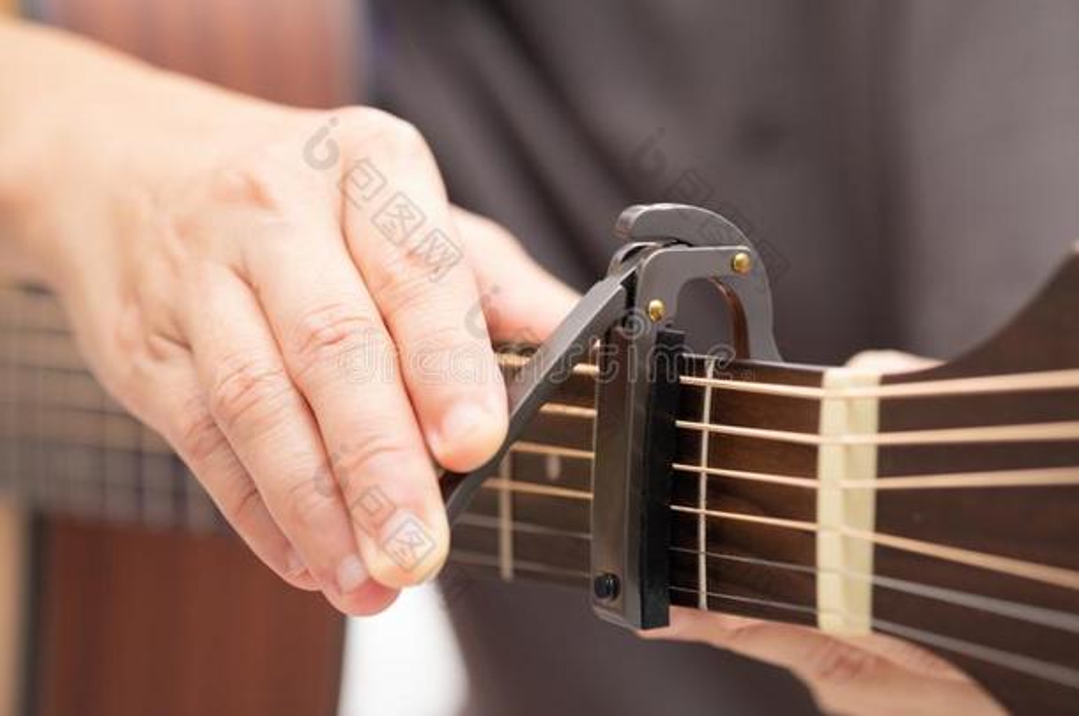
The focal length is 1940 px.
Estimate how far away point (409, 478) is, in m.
0.328
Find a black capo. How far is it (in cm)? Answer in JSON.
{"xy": [635, 391], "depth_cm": 34.5}
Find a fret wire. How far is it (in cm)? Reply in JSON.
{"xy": [704, 487], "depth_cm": 35.1}
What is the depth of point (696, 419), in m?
0.351
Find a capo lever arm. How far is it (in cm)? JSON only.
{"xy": [543, 379], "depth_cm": 33.3}
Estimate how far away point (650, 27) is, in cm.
52.3
